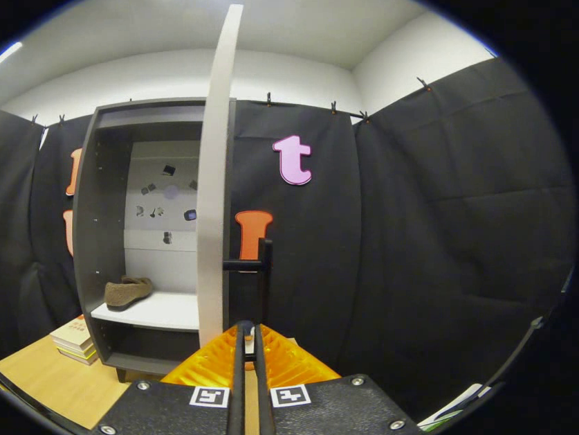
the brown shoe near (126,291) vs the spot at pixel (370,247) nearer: the brown shoe near (126,291)
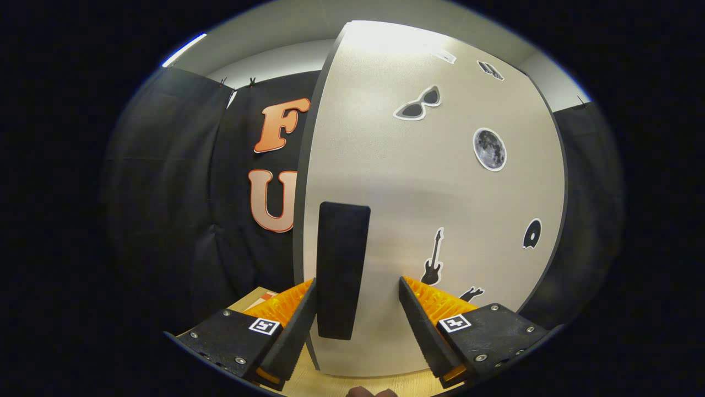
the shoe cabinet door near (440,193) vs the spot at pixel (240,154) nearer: the shoe cabinet door near (440,193)
